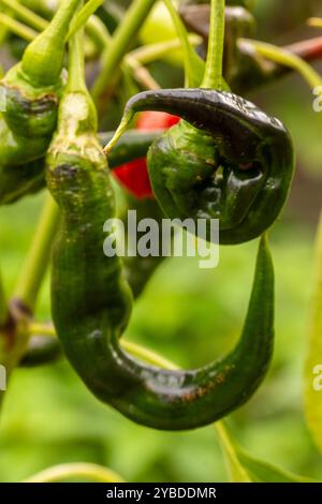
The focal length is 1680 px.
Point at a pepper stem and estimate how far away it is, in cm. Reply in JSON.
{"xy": [76, 63], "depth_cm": 46.1}
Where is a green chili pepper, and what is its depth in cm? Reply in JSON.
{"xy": [111, 296], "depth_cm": 47.9}
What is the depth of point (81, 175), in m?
0.455
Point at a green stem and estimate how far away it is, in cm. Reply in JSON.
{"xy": [38, 255], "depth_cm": 54.5}
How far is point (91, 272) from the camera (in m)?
0.470
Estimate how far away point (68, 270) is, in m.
0.470
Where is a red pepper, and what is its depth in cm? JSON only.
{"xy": [140, 166], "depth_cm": 52.7}
